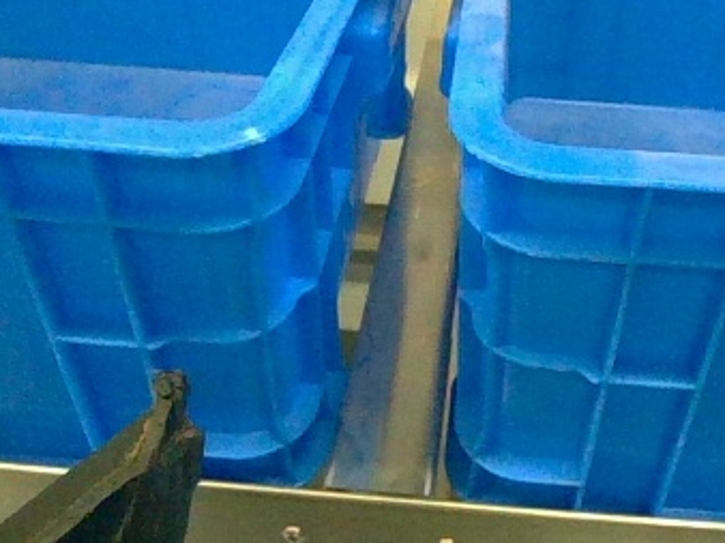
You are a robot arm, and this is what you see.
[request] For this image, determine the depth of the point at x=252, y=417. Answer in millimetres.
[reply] 310 millimetres
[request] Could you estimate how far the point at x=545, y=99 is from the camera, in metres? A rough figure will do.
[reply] 0.54 metres
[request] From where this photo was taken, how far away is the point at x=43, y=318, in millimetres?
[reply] 274 millimetres
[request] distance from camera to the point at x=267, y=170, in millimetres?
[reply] 240 millimetres
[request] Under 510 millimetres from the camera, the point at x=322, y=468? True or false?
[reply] true
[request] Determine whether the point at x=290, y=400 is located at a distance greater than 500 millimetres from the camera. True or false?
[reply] false
